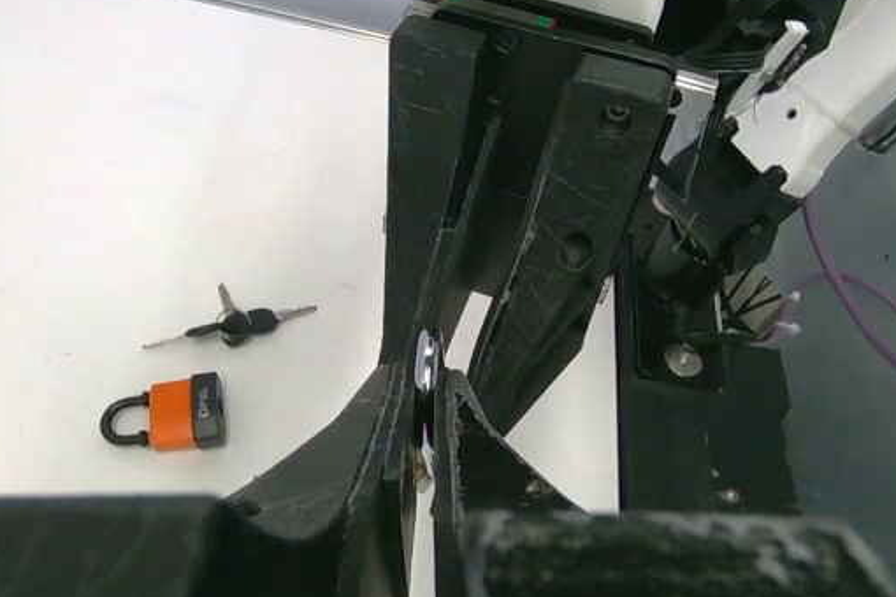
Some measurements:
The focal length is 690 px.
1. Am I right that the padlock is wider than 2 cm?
Yep.
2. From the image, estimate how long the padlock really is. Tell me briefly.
It comes to about 7.6 cm.
